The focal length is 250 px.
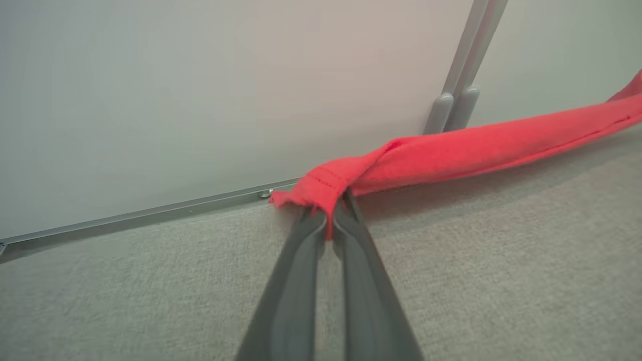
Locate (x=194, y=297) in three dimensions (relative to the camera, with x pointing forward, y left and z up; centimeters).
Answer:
(13.2, 6.9, -6.8)

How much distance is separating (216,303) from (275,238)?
4.8cm

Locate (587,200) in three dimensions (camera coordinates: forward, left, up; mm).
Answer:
(170, -195, -20)

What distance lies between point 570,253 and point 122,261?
27.4 cm

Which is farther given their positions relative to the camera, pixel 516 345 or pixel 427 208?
pixel 427 208

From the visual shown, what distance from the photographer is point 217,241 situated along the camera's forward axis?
6.24 inches

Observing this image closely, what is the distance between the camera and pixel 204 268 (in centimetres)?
14.5

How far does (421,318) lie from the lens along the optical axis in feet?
0.39

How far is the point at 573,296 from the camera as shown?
12.3cm

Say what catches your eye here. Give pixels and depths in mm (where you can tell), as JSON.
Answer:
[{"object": "grey woven tabletop", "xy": [150, 301], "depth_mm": 130}, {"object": "red-and-white fabric garment", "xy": [451, 151]}]

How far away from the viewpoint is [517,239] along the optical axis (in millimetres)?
149

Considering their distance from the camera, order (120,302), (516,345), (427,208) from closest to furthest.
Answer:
(516,345) < (120,302) < (427,208)

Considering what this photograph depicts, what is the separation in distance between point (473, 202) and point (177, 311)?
0.20 metres

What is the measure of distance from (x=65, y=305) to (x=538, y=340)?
0.25 metres

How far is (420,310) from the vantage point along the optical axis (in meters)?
0.12

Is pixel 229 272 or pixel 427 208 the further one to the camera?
pixel 427 208

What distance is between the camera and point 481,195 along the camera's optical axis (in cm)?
18.0

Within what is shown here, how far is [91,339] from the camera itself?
0.12m
